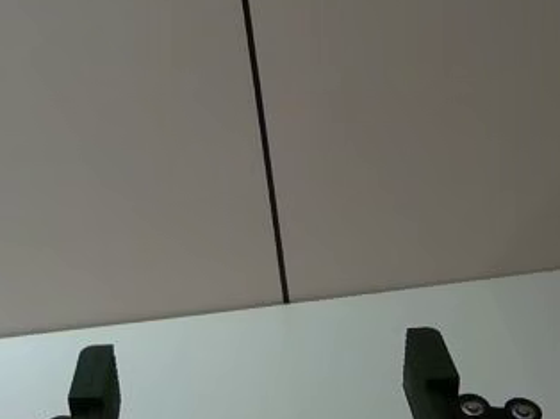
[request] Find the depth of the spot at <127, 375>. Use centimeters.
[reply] 49.3 cm, roughly.
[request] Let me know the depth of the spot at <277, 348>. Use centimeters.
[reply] About 50.1 cm.
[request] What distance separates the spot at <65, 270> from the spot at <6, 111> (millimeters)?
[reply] About 130 mm, straight-line.
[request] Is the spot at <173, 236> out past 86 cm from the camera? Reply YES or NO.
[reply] NO.
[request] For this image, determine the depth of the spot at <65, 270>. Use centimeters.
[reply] 52.4 cm from the camera.
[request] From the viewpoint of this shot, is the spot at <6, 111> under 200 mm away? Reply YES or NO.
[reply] NO.
